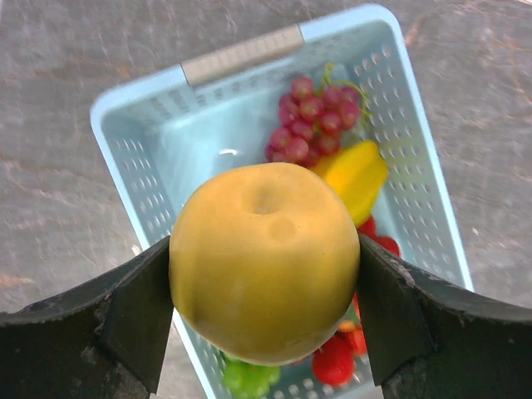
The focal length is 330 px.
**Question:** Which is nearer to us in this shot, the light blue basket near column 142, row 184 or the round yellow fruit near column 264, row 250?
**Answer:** The closer one is the round yellow fruit.

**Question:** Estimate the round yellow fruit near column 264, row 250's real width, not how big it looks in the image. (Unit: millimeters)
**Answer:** Roughly 68mm.

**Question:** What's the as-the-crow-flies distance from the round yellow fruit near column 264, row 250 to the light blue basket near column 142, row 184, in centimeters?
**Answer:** They're about 16.4cm apart.

